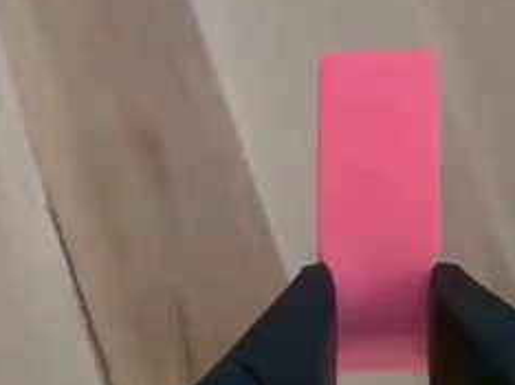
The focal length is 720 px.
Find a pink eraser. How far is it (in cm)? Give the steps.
Pixel: (377, 210)
Edges: (378, 53), (378, 370)
Size in pixels = 370 - 53 = 317 px
Physical size: about 4.5 cm
Depth = focal length * physical size / size in pixels = 720 * 4.5 / 317 = 10.2 cm
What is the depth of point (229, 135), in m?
0.147
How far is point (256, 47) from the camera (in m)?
0.149
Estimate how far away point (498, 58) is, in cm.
14.4
